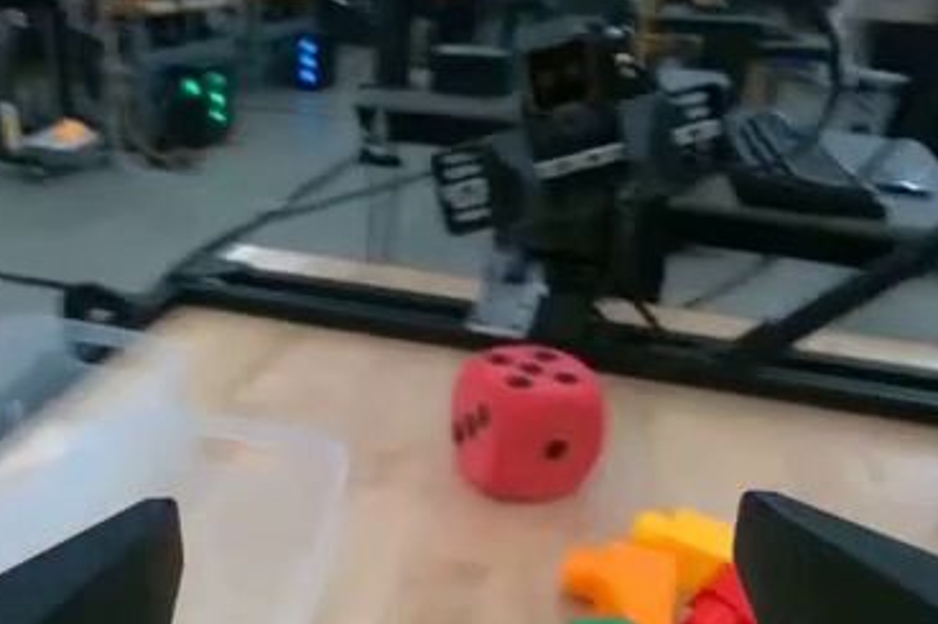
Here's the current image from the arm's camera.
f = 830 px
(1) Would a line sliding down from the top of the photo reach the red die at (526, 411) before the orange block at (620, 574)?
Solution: Yes
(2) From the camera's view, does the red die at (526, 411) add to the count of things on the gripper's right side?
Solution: Yes
